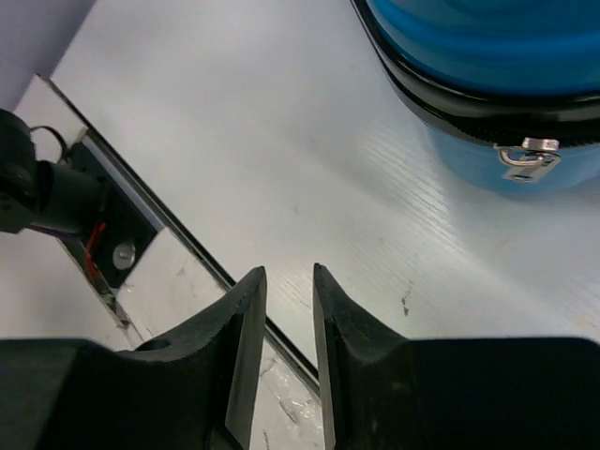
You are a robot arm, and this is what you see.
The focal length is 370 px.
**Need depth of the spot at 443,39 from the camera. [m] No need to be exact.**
0.10 m

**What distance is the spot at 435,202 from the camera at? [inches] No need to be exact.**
9 in

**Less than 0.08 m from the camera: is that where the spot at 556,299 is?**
no

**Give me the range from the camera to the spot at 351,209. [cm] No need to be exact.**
26 cm

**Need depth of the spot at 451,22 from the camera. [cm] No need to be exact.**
9 cm

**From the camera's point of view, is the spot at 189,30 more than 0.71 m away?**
no

